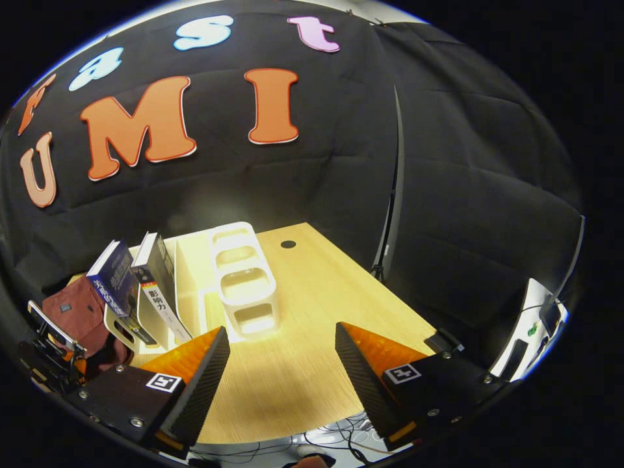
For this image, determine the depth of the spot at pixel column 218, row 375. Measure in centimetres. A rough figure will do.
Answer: 9 cm from the camera.
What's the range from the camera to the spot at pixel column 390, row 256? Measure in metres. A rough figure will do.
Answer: Estimated at 1.04 m.
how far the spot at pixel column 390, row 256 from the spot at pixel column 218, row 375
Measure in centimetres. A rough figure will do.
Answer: Around 107 cm, point to point.
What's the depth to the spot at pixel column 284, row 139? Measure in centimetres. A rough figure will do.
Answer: Maybe 60 cm.
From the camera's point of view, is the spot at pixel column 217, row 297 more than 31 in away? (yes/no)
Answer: no
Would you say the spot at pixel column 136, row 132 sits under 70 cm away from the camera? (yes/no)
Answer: yes
